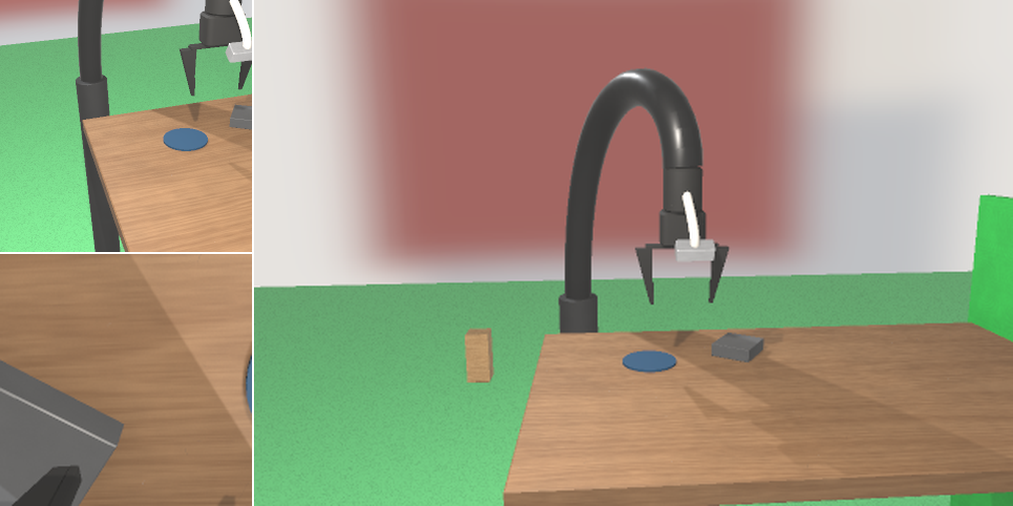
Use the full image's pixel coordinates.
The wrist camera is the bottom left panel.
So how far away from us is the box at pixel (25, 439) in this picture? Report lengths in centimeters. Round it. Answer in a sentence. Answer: Relative to the camera, the box at pixel (25, 439) sits at a depth of 23 cm.
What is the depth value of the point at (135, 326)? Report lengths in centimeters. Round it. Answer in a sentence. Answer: The range from the camera to the point at (135, 326) is 21 cm.
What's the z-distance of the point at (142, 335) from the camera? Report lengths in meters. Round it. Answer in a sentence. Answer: The camera is separated from the point at (142, 335) by 0.21 m.
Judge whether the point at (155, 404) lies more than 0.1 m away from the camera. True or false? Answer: true
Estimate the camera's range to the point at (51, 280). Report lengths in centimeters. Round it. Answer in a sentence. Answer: The point at (51, 280) lies at roughly 21 cm from the camera.
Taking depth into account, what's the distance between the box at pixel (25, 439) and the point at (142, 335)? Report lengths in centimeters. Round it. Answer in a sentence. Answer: A straight line from the box at pixel (25, 439) to the point at (142, 335) would be 8 cm long.
